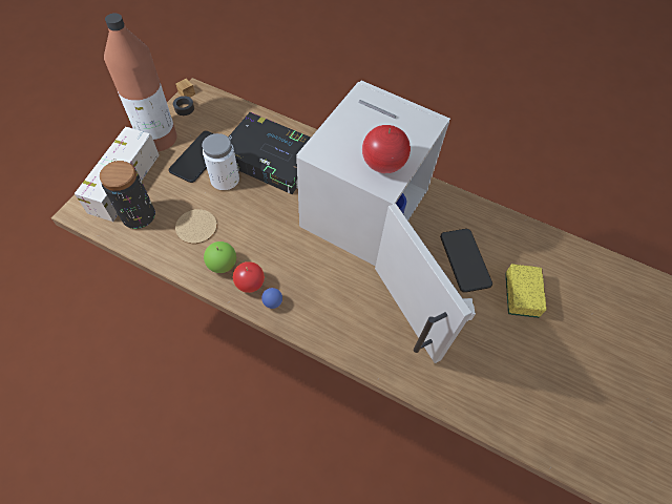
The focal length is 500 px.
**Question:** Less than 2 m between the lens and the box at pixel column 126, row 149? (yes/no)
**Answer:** Yes

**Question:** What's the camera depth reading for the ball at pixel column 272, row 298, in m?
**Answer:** 0.951

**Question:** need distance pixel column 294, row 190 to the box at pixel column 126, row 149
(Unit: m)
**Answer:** 0.368

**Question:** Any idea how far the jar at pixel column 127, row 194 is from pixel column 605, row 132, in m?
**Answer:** 2.093

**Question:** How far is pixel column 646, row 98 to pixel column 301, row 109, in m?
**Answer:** 1.620

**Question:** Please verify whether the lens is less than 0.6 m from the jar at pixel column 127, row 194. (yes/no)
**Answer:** No

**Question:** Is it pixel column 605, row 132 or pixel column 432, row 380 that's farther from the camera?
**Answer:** pixel column 605, row 132

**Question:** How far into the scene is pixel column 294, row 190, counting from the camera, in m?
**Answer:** 1.126

